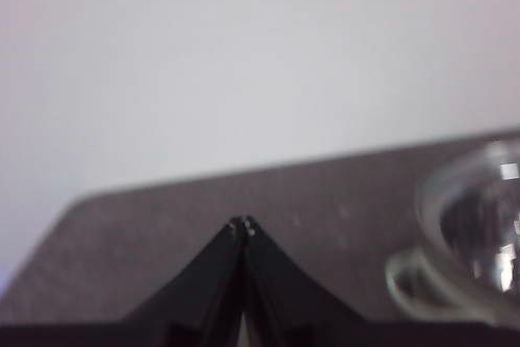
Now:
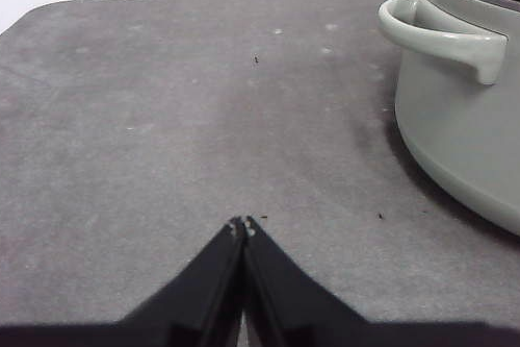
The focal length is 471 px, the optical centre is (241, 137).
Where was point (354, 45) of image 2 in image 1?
[368, 237]
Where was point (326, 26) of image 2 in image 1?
[339, 214]
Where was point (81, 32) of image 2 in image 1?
[118, 233]
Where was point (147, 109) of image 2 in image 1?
hidden
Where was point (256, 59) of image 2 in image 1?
hidden
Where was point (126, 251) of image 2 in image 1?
out of view
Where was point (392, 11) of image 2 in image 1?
[397, 279]
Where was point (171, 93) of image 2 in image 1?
hidden
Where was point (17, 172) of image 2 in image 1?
out of view
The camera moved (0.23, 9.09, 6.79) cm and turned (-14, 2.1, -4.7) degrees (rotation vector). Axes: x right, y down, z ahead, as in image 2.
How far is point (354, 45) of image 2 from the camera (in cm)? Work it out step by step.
In image 1: (368, 237)
Lens distortion: small
With the camera's turn undone = (368, 237) rotated by (14, -2.1, 4.7) degrees = (343, 129)
Parallax in y = 129 - 45 = 84 px
Pixels from centre = 129 - 137 = -8 px
Depth = (focal length · move down - pixels from centre · move ahead) / parallax = (471 · 9.09 - (-8) · 6.79) / 84 = (4281.39 - (-54.32)) / 84 = 4335.71 / 84 = 51.6 cm
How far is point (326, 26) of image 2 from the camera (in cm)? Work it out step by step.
In image 1: (339, 214)
Lens distortion: small
With the camera's turn undone = (339, 214) rotated by (14, -2.1, 4.7) degrees = (318, 105)
Parallax in y = 105 - 26 = 79 px
Pixels from centre = 105 - 137 = -32 px
Depth = (focal length · move down - pixels from centre · move ahead) / parallax = (471 · 9.09 - (-32) · 6.79) / 79 = (4281.39 - (-217.28)) / 79 = 4498.67 / 79 = 56.9 cm
